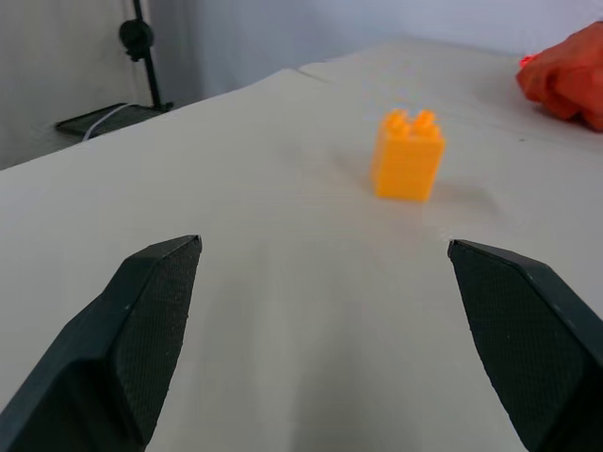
> What distance is the surface at <43, 54> from the camera at?
Options: 7.0 inches | 63.9 inches | 30.6 inches | 14.7 inches
30.6 inches
> What depth does the camera see the surface at <350, 191> at?
Options: 12.8 inches | 8.3 inches
8.3 inches
> distance from camera to the surface at <437, 137>?
Options: 13.3 inches | 7.8 inches | 22.6 inches
7.8 inches
> Between the surface at <481, 280> and the surface at <142, 14>, which is further from where the shot was taken?
Options: the surface at <142, 14> | the surface at <481, 280>
the surface at <142, 14>
> checking depth order, the surface at <56, 68> or the surface at <503, 204> nearer the camera?
Options: the surface at <503, 204> | the surface at <56, 68>
the surface at <503, 204>
> how far away is the surface at <56, 68> from the surface at <43, 54>
Options: 2.7 inches | 1.3 inches
1.3 inches
